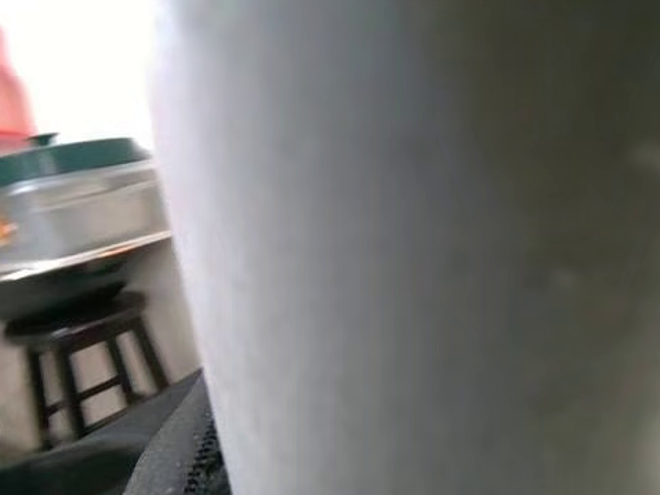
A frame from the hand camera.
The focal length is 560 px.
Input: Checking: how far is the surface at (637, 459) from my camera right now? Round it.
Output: 2 inches
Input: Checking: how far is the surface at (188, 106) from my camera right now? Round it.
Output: 2 inches
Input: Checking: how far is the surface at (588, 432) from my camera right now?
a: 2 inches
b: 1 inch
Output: a: 2 inches
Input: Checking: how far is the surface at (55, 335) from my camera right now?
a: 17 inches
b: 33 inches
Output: b: 33 inches
